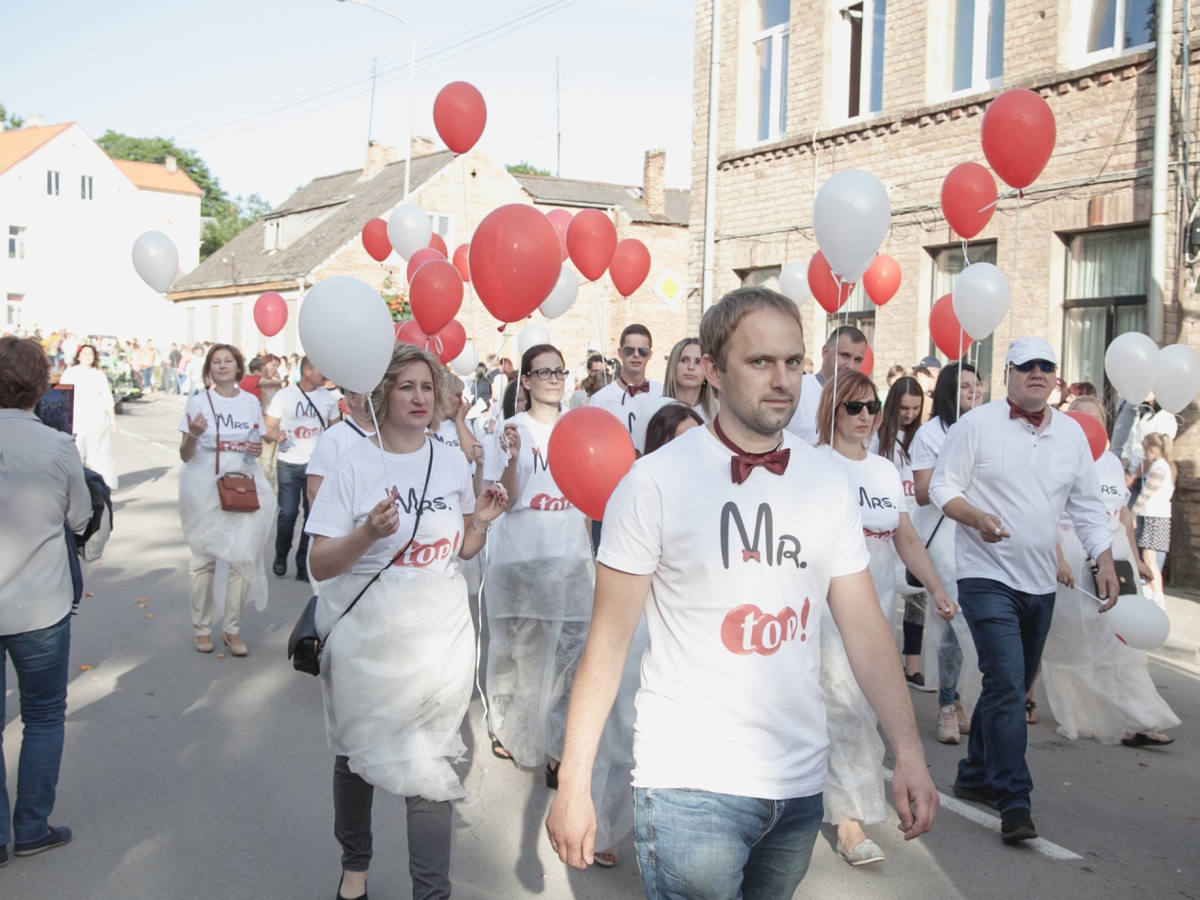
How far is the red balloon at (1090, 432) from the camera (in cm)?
664.5
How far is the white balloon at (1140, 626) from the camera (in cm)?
540.2
